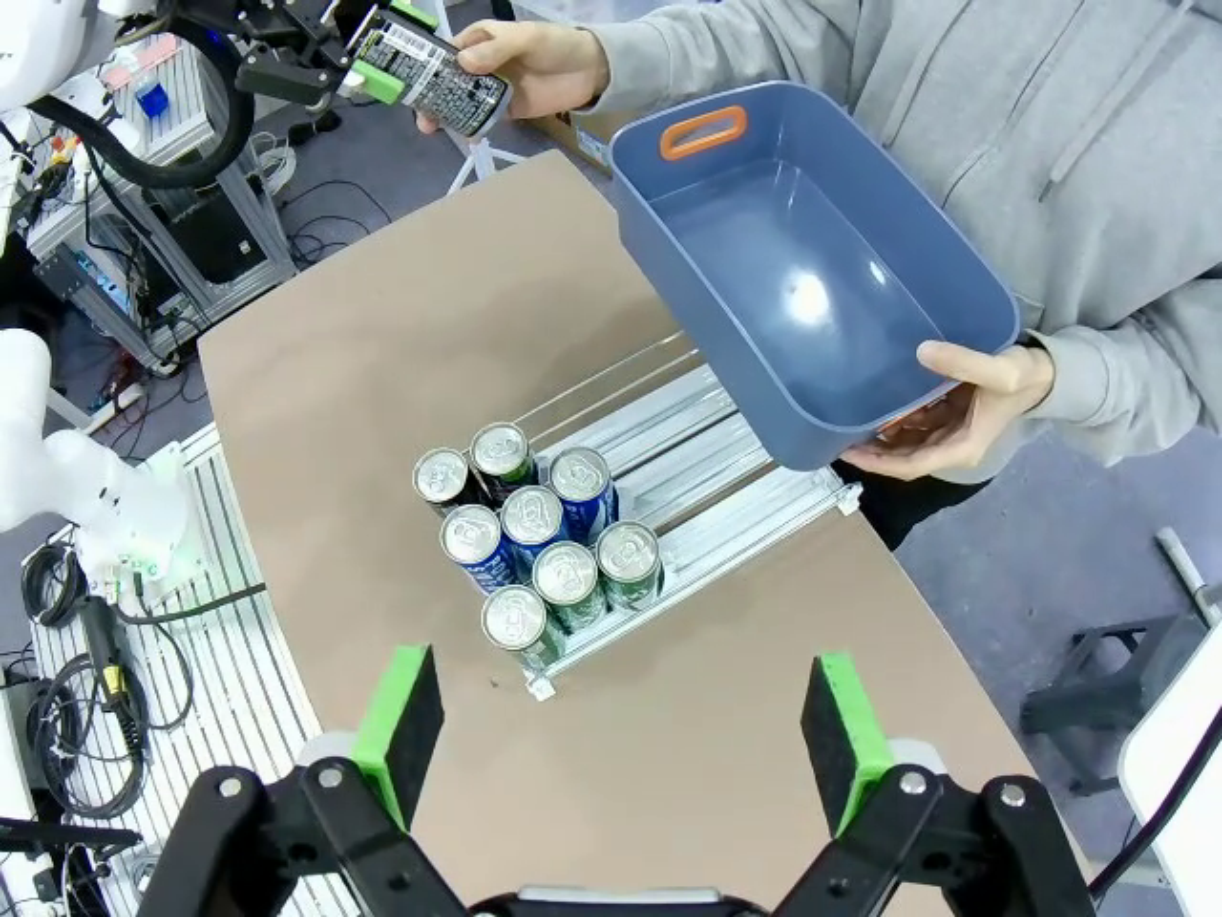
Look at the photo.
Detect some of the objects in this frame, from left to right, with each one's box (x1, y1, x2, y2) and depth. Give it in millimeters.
1. metal rack: [27, 46, 296, 374]; 1241 mm
2. blue soda can: [441, 504, 517, 594]; 555 mm
3. green soda can: [470, 422, 538, 506]; 603 mm
4. green soda can: [481, 585, 565, 671]; 527 mm
5. blue soda can: [500, 485, 569, 581]; 558 mm
6. metal rack: [517, 334, 861, 701]; 717 mm
7. green soda can: [533, 541, 607, 634]; 538 mm
8. blue soda can: [550, 447, 619, 546]; 572 mm
9. green soda can: [596, 522, 664, 609]; 544 mm
10. black stool: [1020, 615, 1205, 797]; 1025 mm

